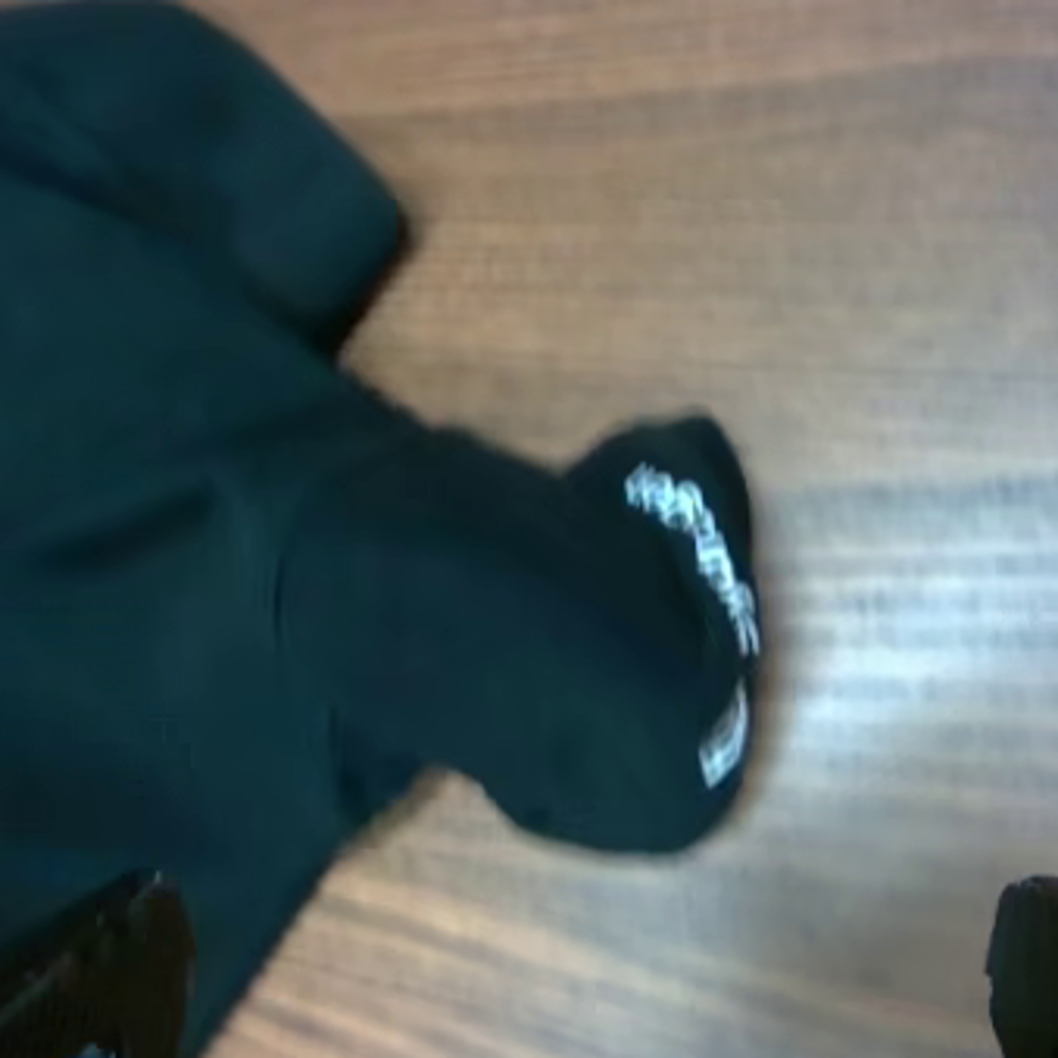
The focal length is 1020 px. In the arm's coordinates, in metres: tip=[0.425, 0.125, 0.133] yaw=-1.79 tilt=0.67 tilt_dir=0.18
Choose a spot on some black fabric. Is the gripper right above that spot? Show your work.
Black fabric: at (73, 597)
Where the gripper would land: (773, 825)
Gap right in the image ≈ -0.194 m
Gap up in the image ≈ 0.057 m
Image right, in the arm's axes = (cos(yaw), sin(yaw)) = (cos(-1.79), sin(-1.79)) = (-0.217, -0.976)
Image up, in the arm's axes = (-sin(yaw), cos(yaw)) = (0.976, -0.217)
Move = gap right * image right + gap up * image up = -0.194 * (-0.217, -0.976) + 0.057 * (0.976, -0.217) = (0.098, 0.177) m
Goal = tip + move = (0.425, 0.125) + (0.098, 0.177) = (0.523, 0.302) m
Length of the move = sqrt(0.098^2 + 0.177^2) = 0.202 m
Lined up (within 0.02 m)? 0.202 >= 0.02, so no
